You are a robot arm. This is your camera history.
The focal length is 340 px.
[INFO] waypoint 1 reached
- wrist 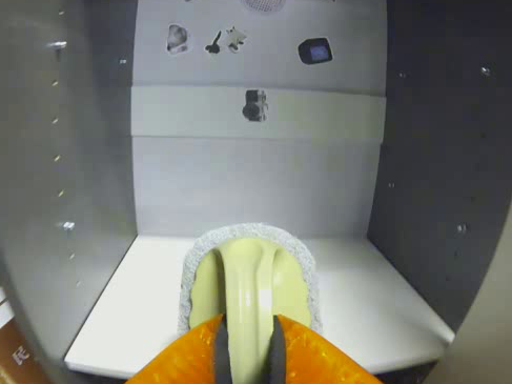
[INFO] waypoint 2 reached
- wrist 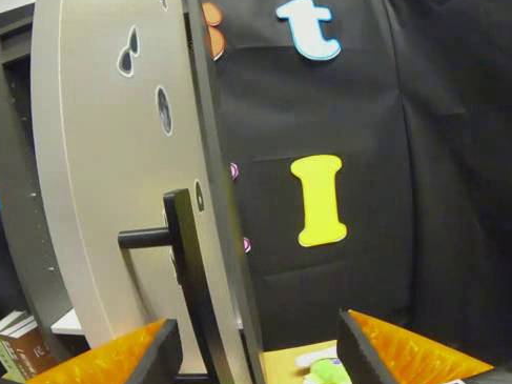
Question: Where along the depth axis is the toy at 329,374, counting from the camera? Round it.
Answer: 66 cm

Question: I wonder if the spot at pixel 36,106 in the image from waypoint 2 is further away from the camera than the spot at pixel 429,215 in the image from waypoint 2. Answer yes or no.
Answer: No

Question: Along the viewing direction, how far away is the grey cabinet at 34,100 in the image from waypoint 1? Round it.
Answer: 20 cm

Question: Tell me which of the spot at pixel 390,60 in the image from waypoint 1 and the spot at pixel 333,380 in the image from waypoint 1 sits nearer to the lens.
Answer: The spot at pixel 333,380 in the image from waypoint 1

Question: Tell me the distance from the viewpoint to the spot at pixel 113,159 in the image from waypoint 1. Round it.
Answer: 38 cm

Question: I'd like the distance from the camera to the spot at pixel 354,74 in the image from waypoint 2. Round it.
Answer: 108 cm

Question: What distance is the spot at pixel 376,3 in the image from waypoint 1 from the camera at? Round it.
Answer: 40 cm

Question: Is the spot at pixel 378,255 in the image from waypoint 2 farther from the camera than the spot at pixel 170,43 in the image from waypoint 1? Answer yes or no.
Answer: Yes

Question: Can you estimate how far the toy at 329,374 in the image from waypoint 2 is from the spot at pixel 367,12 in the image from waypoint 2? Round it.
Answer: 131 cm

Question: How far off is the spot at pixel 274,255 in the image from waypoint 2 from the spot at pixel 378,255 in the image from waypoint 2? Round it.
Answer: 36 cm

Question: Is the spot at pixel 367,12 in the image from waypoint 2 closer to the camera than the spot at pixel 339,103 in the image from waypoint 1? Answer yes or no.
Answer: No

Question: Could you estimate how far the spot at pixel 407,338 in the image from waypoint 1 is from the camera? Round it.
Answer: 28 cm

